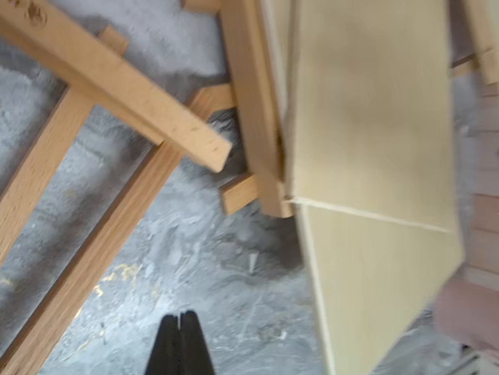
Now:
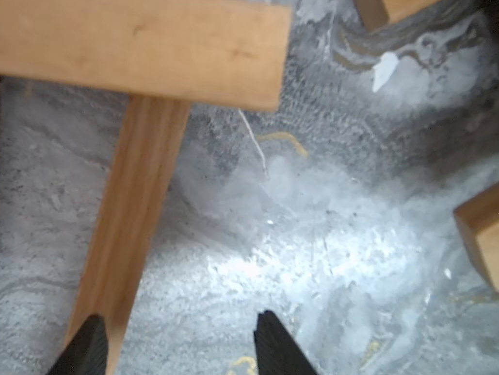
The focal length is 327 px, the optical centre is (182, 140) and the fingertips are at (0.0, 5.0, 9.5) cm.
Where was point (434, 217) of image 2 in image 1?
[211, 198]
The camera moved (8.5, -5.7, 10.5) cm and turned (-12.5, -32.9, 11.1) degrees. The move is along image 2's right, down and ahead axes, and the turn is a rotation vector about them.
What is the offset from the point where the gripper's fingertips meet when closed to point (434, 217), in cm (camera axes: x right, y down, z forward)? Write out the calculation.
Same point in image 1: (211, 198)
Lens distortion: small
Without the rotation = (211, 198) rotated by (12.5, 32.9, -11.1) degrees = (441, 100)
Disparity in y = 100 - 217 = -117 px
Pixels from centre = 100 - 140 = -40 px
Depth = (focal length × move down - pixels from centre × move ahead) / disparity = (327 × (-5.7) - (-40) × 10.5) / (-117) = (-1863.9 - (-420)) / (-117) = -1443.9 / (-117) = 12.3 cm
Right of the camera ≈ 9.5 cm
Down from the camera ≈ 2.7 cm
Offset = (right, down, depth) - fingertips = (9.5, 2.7, 12.3) - (0.0, 5.0, 9.5) = (9.5, -2.3, 2.8) cm
Between the fingers? no
